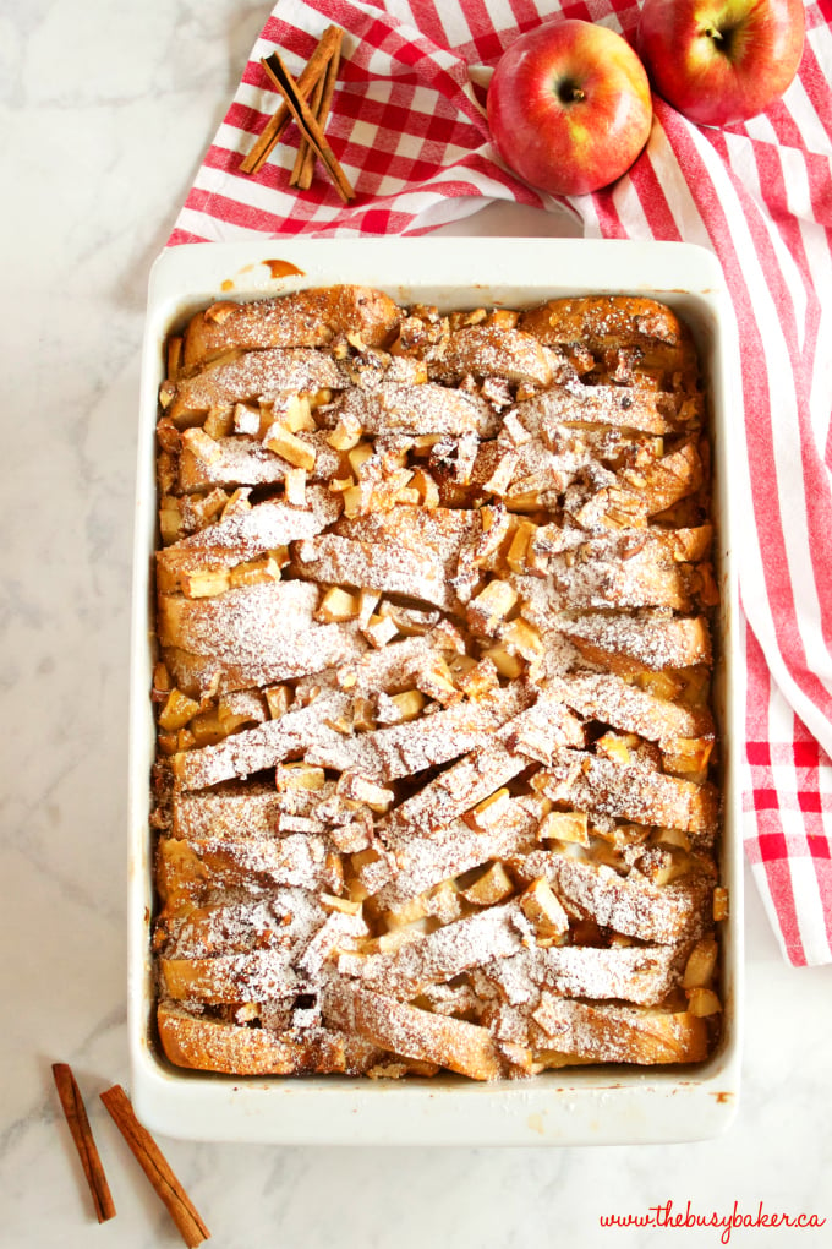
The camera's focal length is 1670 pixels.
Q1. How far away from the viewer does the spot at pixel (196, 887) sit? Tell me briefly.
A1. Maybe 655 millimeters.

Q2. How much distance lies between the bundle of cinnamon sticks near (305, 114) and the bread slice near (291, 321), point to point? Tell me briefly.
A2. My estimate is 128 millimeters.

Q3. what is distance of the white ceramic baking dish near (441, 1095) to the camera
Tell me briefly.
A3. Roughly 635 millimeters.

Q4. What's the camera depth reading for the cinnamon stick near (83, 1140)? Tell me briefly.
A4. The depth is 741 millimeters.

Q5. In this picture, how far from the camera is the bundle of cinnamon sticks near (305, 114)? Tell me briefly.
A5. 739 millimeters or so.

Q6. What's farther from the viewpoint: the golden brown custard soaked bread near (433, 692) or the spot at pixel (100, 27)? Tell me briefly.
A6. The spot at pixel (100, 27) sits farther back.

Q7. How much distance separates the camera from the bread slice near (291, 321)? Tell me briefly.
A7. 665 millimeters, roughly.

